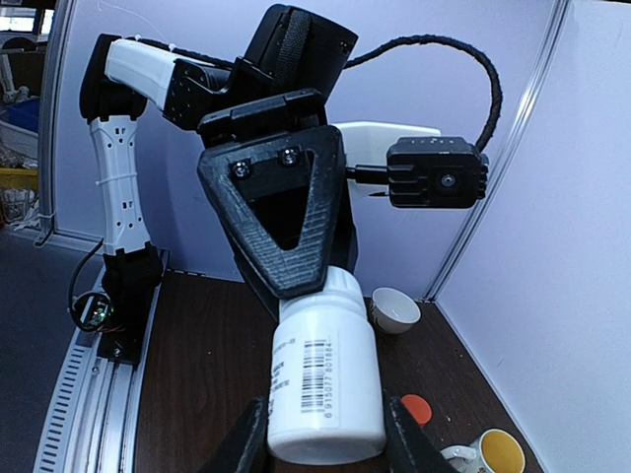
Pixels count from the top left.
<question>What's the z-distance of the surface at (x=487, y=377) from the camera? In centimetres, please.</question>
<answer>Somewhere near 67.4 centimetres.</answer>
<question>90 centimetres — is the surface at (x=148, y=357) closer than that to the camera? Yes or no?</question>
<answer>yes</answer>
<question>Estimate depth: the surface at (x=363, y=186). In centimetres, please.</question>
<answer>About 18.8 centimetres from the camera.</answer>
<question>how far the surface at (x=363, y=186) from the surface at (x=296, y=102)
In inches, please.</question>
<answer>About 2.5 inches apart.</answer>
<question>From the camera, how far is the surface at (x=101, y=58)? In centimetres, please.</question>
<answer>About 32.0 centimetres from the camera.</answer>
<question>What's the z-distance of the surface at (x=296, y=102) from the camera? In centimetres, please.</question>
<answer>15.1 centimetres, roughly.</answer>
